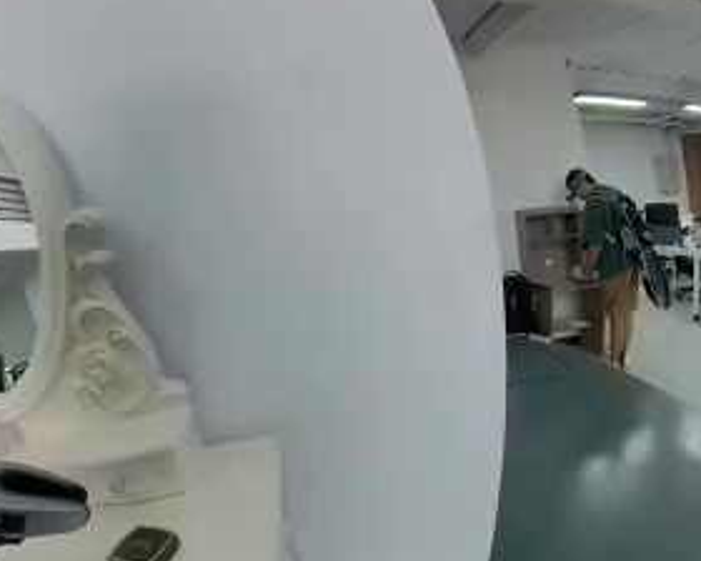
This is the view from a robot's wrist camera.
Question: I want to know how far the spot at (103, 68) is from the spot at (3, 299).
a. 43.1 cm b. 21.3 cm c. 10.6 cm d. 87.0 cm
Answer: a.

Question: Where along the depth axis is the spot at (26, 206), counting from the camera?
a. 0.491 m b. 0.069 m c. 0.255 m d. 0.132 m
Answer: a.

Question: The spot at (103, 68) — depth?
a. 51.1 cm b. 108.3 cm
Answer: a.

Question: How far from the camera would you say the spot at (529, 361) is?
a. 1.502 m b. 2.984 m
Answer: b.

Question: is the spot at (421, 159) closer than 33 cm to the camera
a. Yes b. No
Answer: b.

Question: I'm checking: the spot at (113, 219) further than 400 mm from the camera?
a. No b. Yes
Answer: b.

